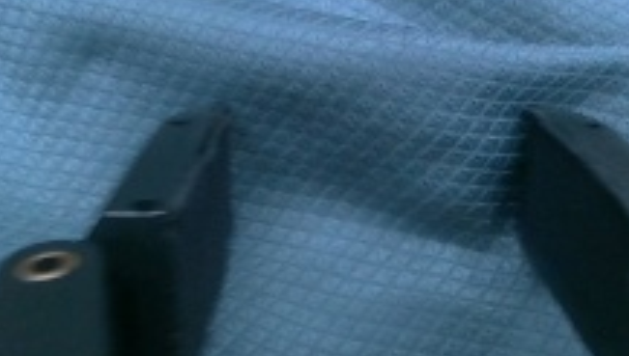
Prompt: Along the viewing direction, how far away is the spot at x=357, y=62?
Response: roughly 0.09 m

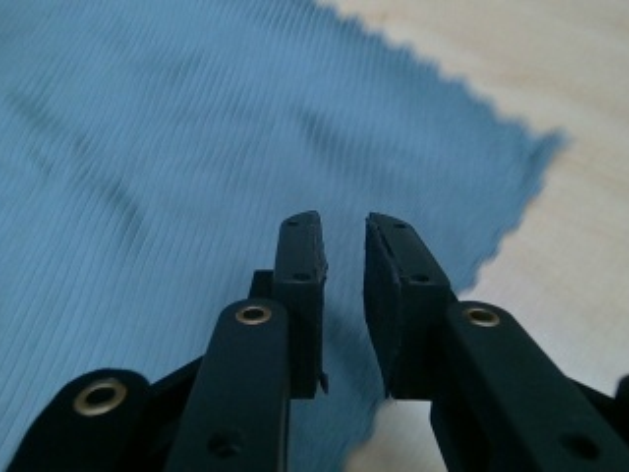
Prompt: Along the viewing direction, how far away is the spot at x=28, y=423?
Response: roughly 0.11 m

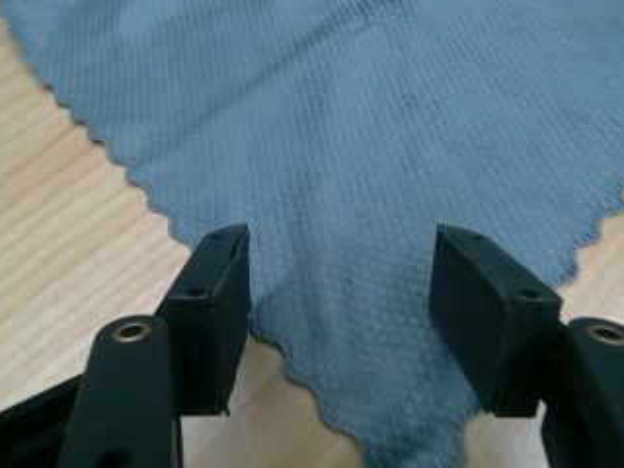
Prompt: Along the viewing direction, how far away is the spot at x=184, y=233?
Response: roughly 0.13 m

